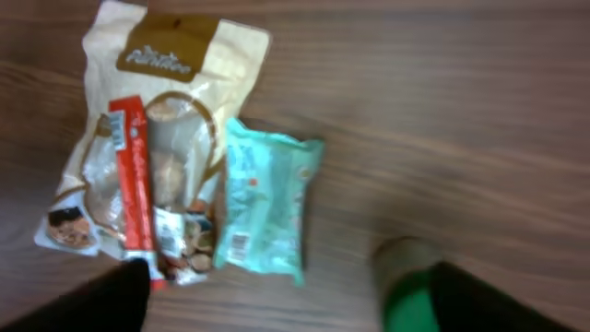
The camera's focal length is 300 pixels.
I'd like the distance from the camera to the teal packet. Tell me briefly.
Roughly 23.3 centimetres.
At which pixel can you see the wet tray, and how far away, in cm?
No wet tray in view, so I can't say.
